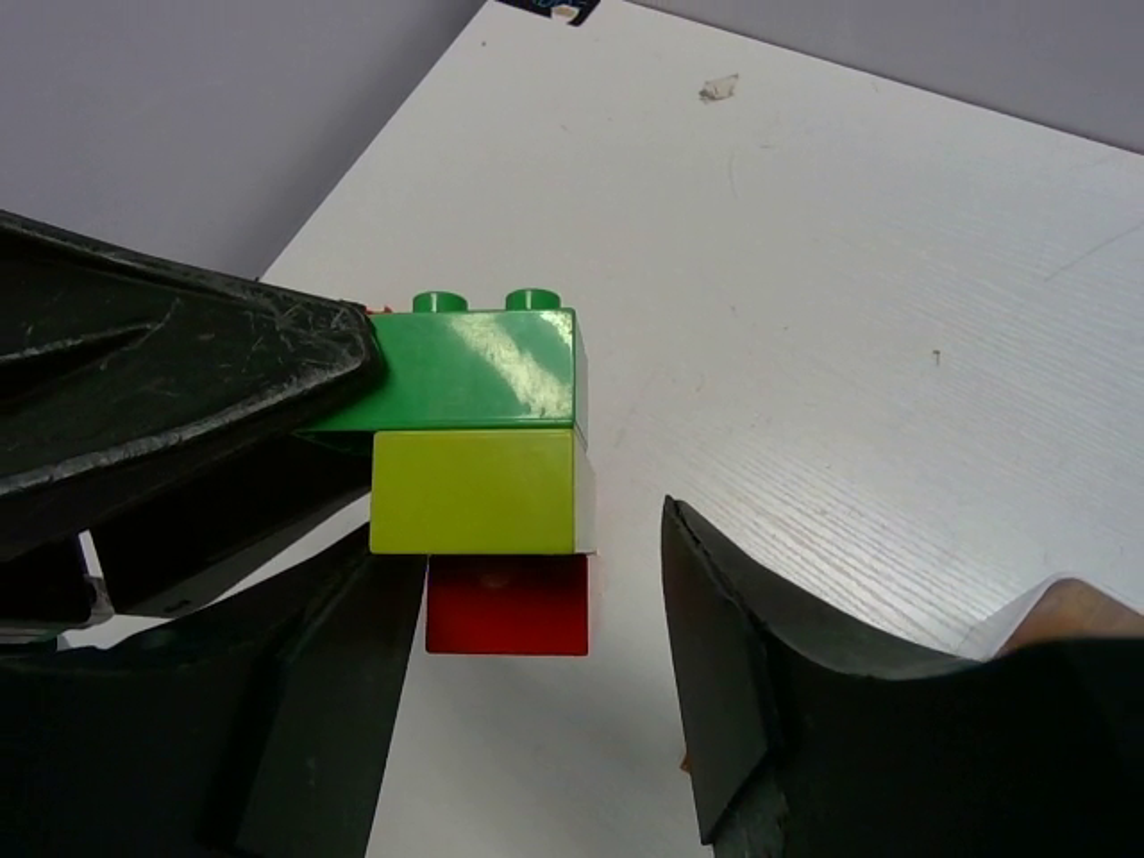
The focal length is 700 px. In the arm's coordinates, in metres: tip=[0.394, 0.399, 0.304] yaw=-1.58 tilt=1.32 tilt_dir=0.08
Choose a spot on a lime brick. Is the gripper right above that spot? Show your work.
Lime brick: at (454, 490)
Spot straight below the gripper: (542, 517)
Gap right in the image: about 0.003 m
Gap up in the image: about -0.010 m, after correcting for the viewing angle (in raw pixels, the point is above the landing spot)
Image right, in the arm's axes = (cos(yaw), sin(yaw)) = (cos(-1.58), sin(-1.58)) = (-0.009, -1.000)
Image up, in the arm's axes = (-sin(yaw), cos(yaw)) = (1.000, -0.009)
Move = gap right * image right + gap up * image up = 0.003 * (-0.009, -1.000) + (-0.010) * (1.000, -0.009) = (-0.010, -0.003) m
Goal = tip + move = (0.394, 0.399) + (-0.010, -0.003) = (0.384, 0.396) m
Distance to move = sqrt((-0.010)^2 + (-0.003)^2) = 0.010 m
Lined up (within 0.02 m)? 0.010 < 0.02, so yes
